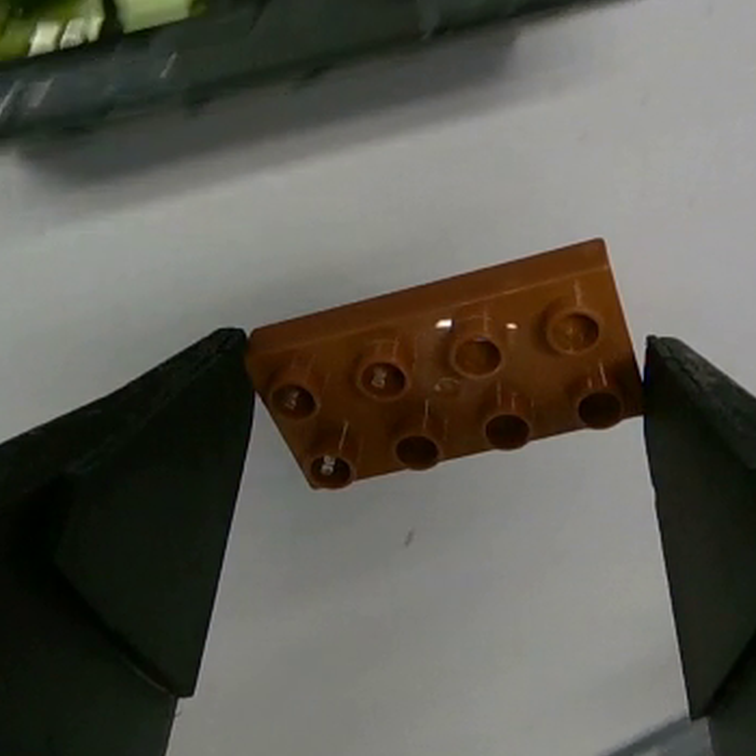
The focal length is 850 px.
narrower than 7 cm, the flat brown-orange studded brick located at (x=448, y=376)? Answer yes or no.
Yes
